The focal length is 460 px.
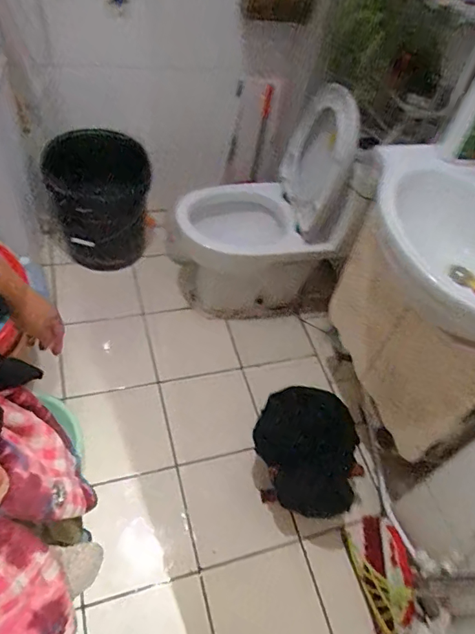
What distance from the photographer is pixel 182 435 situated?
5.230 ft

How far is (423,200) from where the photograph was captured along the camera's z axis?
1265 mm

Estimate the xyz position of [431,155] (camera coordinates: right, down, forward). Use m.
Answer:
(0.492, -0.408, 1.173)

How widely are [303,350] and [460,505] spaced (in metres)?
0.830

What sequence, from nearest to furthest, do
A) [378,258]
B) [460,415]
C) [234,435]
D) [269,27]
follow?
[460,415], [378,258], [234,435], [269,27]

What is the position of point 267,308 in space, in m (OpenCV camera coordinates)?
(0.126, -0.035, 1.917)

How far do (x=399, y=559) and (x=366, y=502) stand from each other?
0.579 ft

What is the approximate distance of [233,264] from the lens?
1917 millimetres

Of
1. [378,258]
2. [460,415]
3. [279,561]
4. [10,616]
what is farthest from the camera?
[279,561]

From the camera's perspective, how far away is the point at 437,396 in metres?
1.114

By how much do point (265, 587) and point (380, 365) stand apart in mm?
741

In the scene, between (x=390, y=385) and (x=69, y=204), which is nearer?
(x=390, y=385)

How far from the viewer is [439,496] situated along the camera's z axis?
3.894 ft

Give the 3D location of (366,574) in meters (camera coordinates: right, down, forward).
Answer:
(0.374, 0.746, 1.298)

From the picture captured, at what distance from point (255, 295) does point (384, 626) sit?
47.45 inches

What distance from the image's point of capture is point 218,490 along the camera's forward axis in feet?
4.880

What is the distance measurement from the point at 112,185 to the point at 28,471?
1763 millimetres

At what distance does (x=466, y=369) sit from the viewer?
0.987m

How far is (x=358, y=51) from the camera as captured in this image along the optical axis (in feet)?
5.067

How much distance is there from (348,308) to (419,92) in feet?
2.293

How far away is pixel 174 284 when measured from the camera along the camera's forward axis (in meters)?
1.972

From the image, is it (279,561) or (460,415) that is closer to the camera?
(460,415)

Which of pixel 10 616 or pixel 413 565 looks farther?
pixel 413 565
